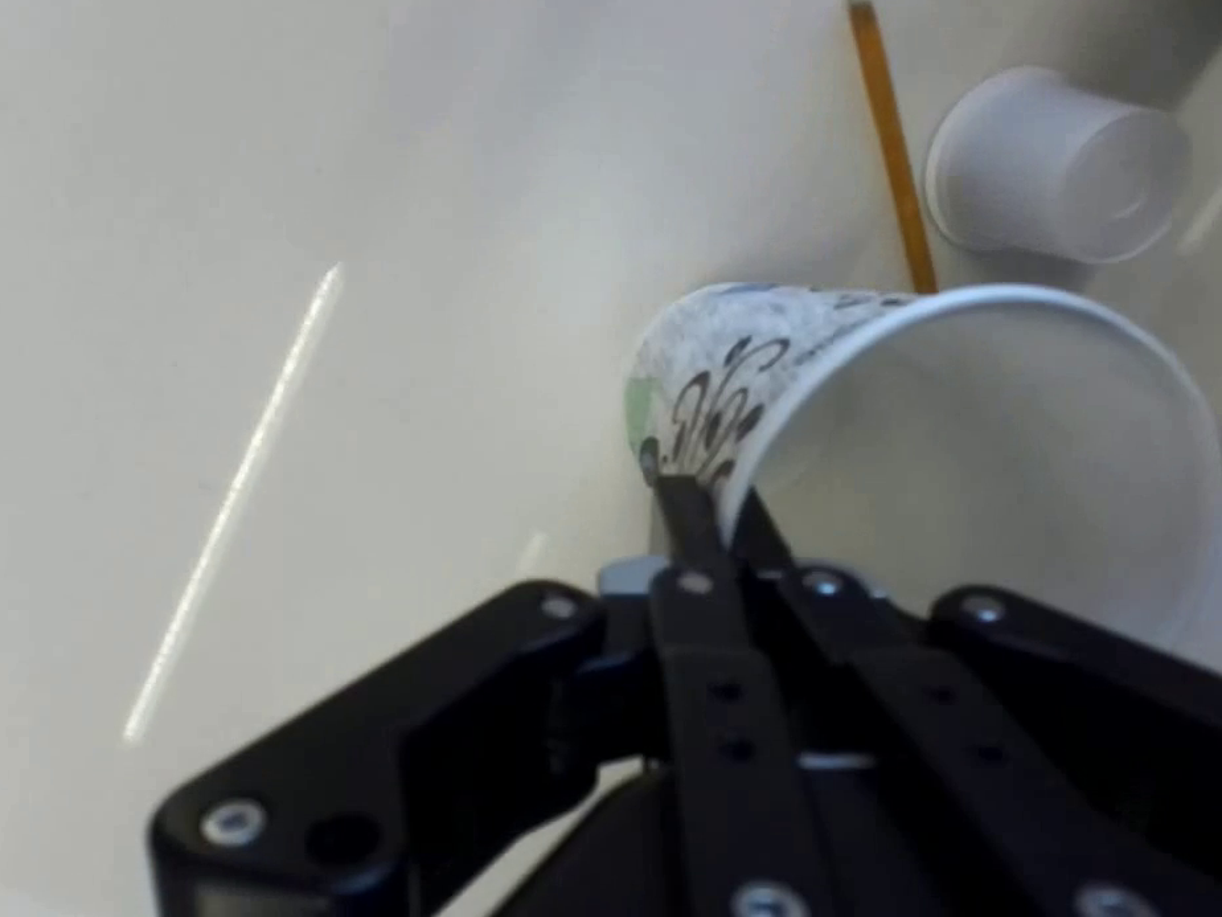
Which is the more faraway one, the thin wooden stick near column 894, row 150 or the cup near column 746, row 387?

thin wooden stick

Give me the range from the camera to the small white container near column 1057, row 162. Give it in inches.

9

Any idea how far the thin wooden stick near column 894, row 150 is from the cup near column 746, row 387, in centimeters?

13

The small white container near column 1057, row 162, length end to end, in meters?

0.06

